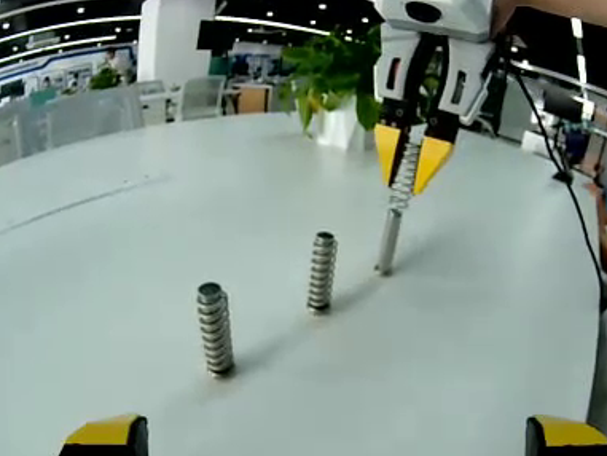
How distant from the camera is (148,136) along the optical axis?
82.8 centimetres

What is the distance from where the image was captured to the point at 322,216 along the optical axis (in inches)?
15.09

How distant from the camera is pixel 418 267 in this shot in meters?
0.297

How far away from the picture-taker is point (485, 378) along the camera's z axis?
6.86 inches

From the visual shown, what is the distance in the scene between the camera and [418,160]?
239mm

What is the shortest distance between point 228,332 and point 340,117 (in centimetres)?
62.6

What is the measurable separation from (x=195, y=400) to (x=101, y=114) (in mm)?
1064

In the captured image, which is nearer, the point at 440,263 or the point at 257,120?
the point at 440,263

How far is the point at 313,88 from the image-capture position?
69.1 cm

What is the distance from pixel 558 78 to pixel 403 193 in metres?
6.336

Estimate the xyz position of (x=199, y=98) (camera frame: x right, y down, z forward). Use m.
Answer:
(-0.975, -1.241, 2.920)

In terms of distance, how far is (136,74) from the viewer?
465.7cm

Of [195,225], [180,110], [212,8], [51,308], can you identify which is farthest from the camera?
[212,8]

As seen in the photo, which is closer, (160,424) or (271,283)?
(160,424)

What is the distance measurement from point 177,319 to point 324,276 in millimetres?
104

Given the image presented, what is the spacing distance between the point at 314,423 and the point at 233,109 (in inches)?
173.01

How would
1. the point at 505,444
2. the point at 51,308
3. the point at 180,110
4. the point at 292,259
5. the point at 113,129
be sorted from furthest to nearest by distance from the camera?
the point at 180,110, the point at 113,129, the point at 292,259, the point at 51,308, the point at 505,444

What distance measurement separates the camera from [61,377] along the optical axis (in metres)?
0.153

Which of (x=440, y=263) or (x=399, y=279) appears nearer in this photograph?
(x=399, y=279)

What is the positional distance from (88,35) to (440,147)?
268.49 inches

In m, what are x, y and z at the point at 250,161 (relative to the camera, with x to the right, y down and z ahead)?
(-0.093, -0.119, 0.590)

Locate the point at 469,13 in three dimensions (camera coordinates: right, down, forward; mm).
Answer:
(92, -131, 152)

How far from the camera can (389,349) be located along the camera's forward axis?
0.198 m
